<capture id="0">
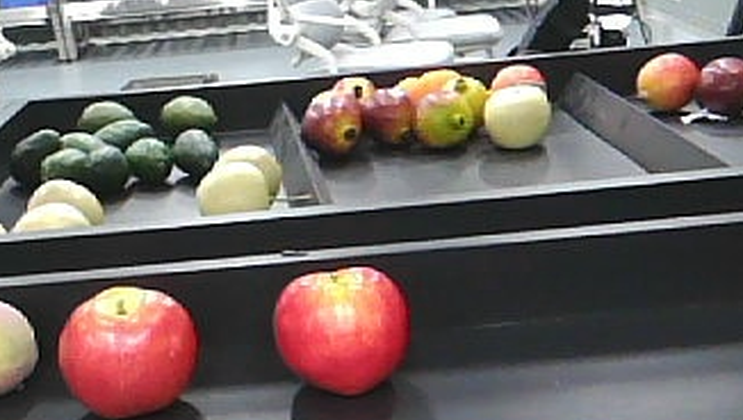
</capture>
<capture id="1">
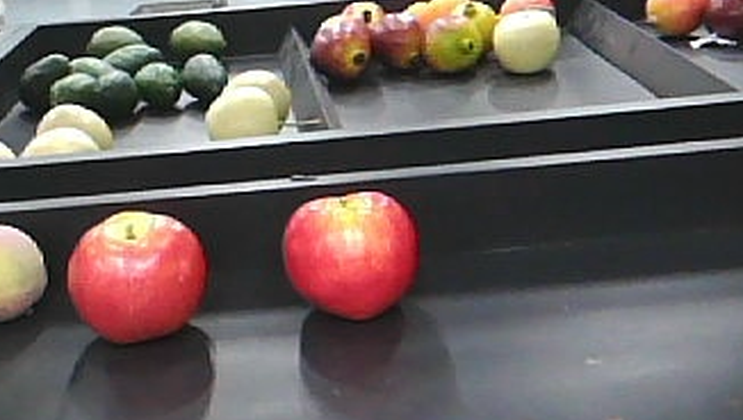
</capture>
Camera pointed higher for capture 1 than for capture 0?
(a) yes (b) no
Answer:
b
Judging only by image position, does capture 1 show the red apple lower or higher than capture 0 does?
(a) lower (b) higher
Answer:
b
